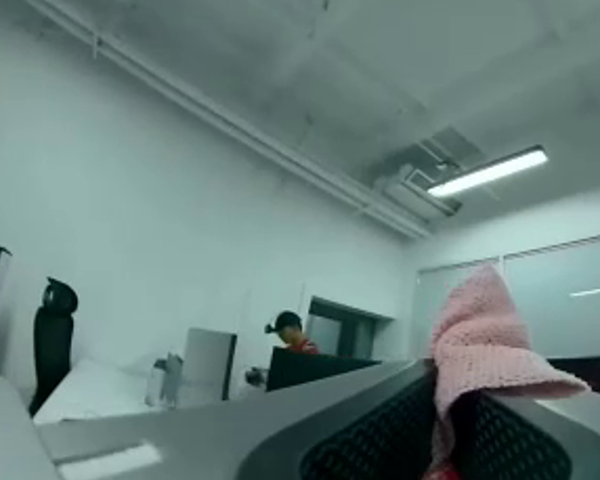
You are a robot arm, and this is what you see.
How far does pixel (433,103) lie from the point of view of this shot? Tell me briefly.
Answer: 2.73 meters.
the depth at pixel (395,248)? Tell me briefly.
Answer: Approximately 3.92 meters.
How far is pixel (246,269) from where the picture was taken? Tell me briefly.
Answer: Close to 3.07 meters.
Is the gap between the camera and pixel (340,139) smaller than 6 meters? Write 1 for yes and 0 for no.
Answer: 1
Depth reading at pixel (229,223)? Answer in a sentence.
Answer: That's 3.09 meters.
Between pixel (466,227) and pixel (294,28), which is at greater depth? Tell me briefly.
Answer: Looks like pixel (466,227).
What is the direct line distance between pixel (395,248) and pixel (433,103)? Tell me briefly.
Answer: Around 1.90 meters, point to point.
